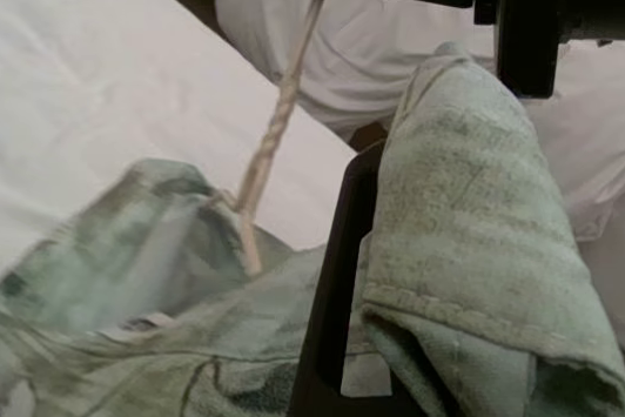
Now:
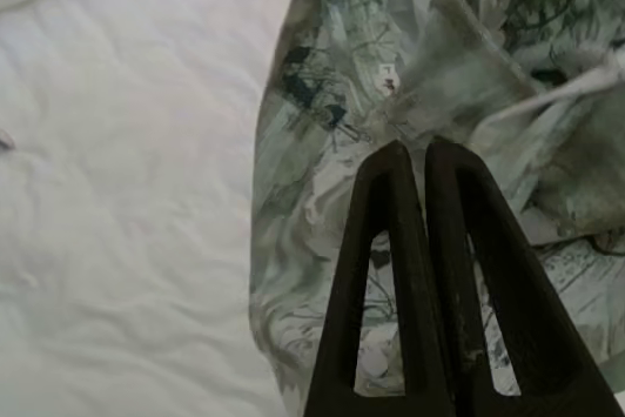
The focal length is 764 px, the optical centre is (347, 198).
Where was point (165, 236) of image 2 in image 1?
out of view
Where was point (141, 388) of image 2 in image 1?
out of view
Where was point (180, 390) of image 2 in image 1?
out of view
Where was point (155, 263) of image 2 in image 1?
out of view
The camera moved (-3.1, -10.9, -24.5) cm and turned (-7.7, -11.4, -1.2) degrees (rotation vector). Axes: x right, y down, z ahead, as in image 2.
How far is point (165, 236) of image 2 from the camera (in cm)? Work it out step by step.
Match in image 1: out of view, so can't triangulate
Estimated depth ~ 79.1 cm
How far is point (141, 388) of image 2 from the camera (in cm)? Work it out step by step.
Match in image 1: out of view, so can't triangulate
Estimated depth ~ 68.2 cm
